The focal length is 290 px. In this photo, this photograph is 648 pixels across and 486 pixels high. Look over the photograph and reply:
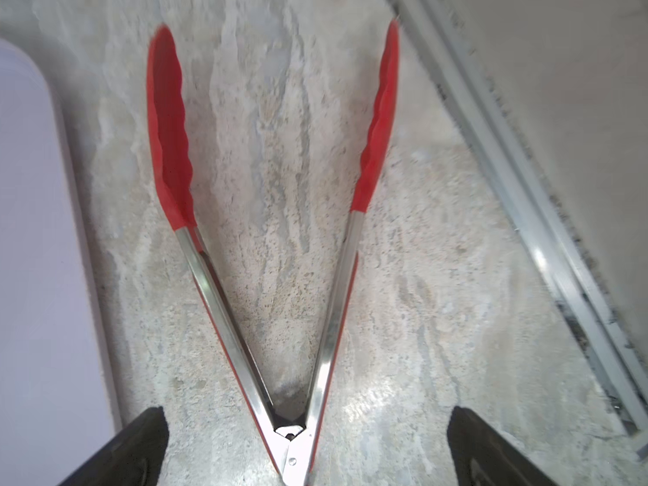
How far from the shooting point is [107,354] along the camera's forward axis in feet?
0.507

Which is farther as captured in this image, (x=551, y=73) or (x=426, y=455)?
(x=551, y=73)

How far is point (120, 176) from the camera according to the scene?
16.1 cm

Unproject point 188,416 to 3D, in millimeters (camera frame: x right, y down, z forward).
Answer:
(-79, 95, 160)

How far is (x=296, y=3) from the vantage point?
17.7 centimetres

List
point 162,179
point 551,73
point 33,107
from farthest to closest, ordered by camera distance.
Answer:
point 551,73 → point 33,107 → point 162,179

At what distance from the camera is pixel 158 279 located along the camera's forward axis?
0.529 ft

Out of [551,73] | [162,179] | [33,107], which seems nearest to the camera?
[162,179]

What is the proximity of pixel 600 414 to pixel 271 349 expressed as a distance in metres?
0.215

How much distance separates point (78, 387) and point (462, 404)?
0.227 metres

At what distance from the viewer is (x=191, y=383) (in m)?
0.161

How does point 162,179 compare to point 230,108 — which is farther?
point 230,108

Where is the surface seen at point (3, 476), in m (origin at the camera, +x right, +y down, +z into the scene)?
(-0.181, 0.123, 0.144)

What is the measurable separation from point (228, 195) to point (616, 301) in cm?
26.2

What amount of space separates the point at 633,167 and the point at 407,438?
20.0 centimetres

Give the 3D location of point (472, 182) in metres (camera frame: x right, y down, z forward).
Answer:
(0.090, -0.034, 0.188)

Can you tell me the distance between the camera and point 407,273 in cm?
18.0

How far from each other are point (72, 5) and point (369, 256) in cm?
21.4

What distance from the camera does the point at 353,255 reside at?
0.518 ft

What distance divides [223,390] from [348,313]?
8.4cm

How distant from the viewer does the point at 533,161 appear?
0.214m

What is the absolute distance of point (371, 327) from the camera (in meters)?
0.176
